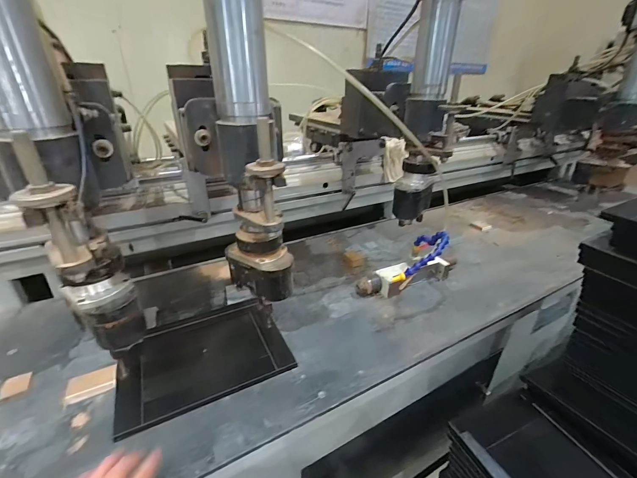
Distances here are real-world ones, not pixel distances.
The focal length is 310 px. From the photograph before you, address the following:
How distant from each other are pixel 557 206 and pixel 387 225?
27.27 inches

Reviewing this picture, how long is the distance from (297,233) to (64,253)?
0.70 meters

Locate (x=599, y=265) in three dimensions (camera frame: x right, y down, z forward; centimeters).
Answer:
(47.0, 4.4, 51.4)

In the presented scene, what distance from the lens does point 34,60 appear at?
1.140ft

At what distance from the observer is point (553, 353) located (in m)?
0.65

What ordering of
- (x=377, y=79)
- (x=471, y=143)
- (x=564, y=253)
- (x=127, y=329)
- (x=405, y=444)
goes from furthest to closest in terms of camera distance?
(x=471, y=143)
(x=405, y=444)
(x=564, y=253)
(x=377, y=79)
(x=127, y=329)

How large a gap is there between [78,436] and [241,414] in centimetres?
23.2

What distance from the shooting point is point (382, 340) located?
0.63 m

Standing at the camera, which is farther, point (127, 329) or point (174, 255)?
point (174, 255)

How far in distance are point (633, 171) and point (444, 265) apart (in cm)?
166.3

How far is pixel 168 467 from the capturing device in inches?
15.92

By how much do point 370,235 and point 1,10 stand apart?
0.91 m

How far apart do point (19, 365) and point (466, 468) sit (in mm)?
860

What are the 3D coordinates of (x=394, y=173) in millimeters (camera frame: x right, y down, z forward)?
(247, -214, 995)

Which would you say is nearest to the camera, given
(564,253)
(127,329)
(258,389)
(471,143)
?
(127,329)

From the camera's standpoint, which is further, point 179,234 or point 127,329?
point 179,234

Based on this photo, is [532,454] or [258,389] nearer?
[258,389]

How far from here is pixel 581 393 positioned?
2.019 ft

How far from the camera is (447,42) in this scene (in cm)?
63.7

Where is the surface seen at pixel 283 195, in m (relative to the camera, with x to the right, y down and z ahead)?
(-0.104, -0.130, 0.925)

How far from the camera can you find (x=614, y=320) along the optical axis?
0.53 metres

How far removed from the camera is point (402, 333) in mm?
654

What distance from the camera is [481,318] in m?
0.66
